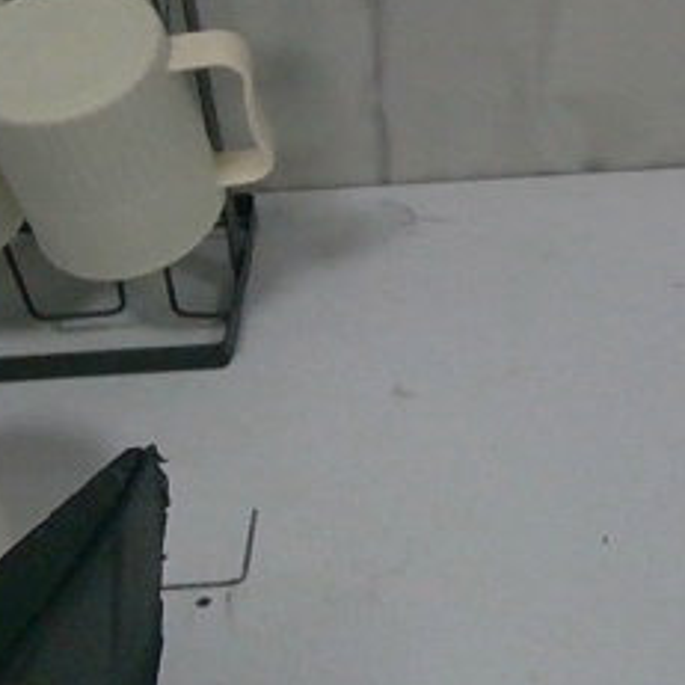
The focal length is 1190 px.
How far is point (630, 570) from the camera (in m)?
0.420
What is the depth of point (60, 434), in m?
0.490
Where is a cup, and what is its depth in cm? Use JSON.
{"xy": [75, 87], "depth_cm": 42.2}
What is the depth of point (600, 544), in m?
0.432
